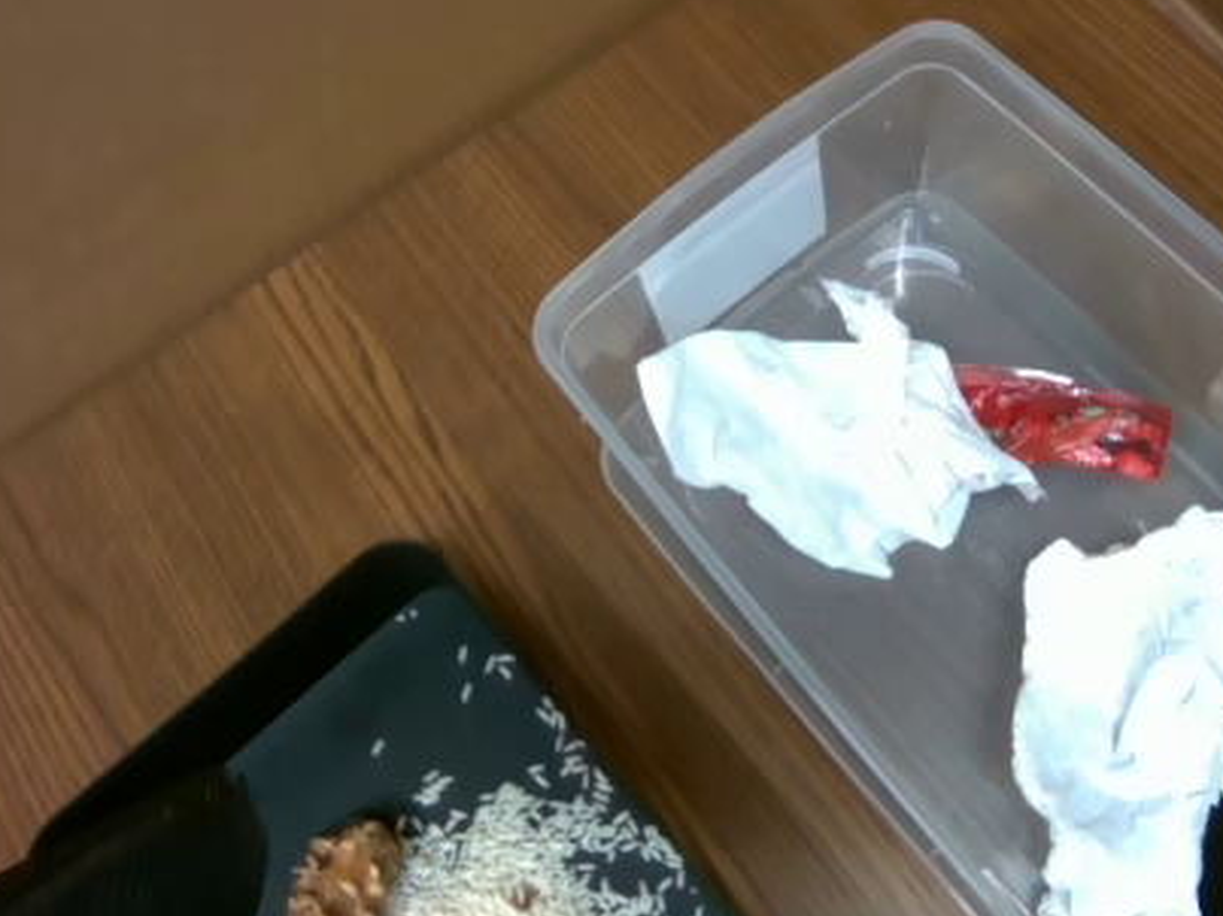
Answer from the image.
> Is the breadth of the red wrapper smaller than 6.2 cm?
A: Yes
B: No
A
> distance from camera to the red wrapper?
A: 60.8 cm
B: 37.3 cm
B
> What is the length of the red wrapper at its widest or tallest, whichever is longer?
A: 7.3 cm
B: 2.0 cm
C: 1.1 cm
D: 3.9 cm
A
